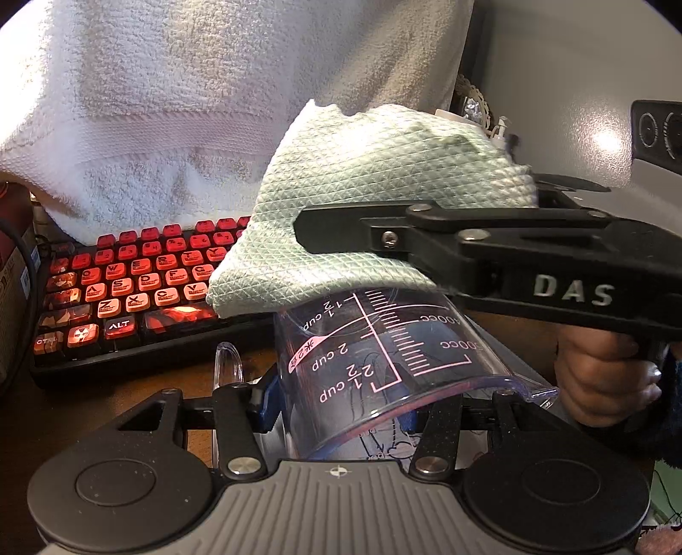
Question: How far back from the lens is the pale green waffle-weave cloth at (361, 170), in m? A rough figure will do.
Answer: 0.10

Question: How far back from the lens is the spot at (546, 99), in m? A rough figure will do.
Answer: 0.37

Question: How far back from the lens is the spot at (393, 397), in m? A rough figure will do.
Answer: 0.08

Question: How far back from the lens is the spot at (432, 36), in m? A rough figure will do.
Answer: 0.27

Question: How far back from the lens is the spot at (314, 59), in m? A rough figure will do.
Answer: 0.23

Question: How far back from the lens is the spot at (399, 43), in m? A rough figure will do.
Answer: 0.26

